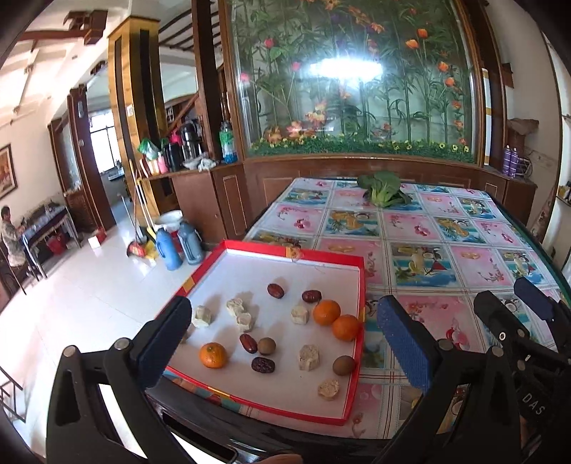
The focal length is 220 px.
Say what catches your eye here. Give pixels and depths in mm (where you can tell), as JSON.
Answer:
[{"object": "flower mural", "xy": [357, 89], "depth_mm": 1100}, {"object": "green leafy vegetable", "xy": [382, 189], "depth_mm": 521}, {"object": "white floor", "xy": [89, 291]}]

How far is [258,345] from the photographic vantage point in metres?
0.22

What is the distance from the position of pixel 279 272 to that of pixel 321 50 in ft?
4.63

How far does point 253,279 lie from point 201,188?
1.32m

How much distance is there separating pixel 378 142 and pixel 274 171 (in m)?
0.72

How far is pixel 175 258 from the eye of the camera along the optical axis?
1580 mm

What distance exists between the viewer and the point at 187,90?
12.605 feet

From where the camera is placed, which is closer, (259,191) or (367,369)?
(367,369)

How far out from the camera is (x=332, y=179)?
764 mm

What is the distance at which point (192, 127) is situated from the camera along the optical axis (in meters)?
1.54

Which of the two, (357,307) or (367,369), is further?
(357,307)

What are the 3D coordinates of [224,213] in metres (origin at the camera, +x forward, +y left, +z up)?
(1.579, 0.430, 0.159)

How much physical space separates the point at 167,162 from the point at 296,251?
153.5 cm

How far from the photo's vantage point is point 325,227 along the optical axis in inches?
18.93

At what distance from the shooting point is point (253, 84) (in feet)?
4.04

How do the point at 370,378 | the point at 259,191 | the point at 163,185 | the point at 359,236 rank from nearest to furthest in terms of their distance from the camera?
the point at 370,378 → the point at 359,236 → the point at 259,191 → the point at 163,185

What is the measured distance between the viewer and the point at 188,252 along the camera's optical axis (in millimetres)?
1570

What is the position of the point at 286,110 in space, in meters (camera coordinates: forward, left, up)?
(1.280, -0.025, 0.819)
